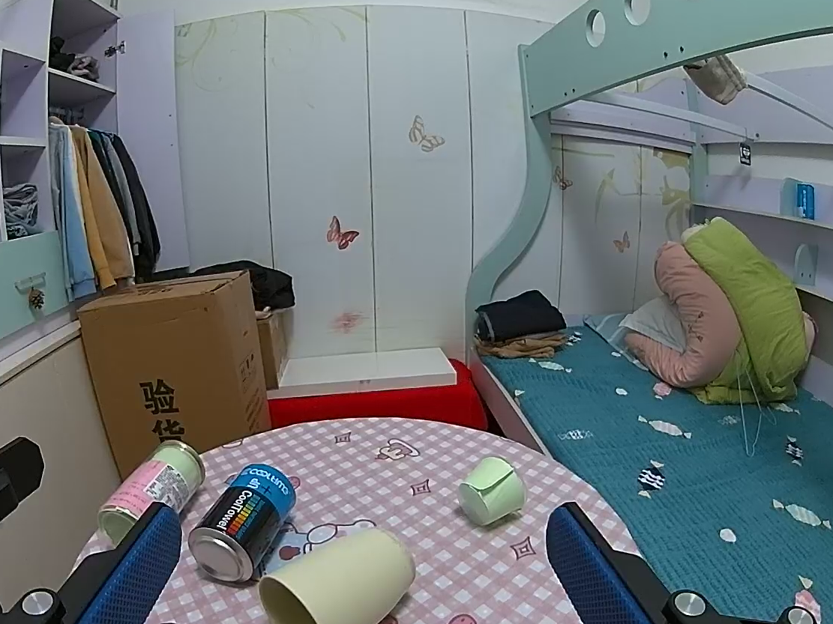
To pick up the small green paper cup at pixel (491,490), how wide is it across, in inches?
2.5 inches.
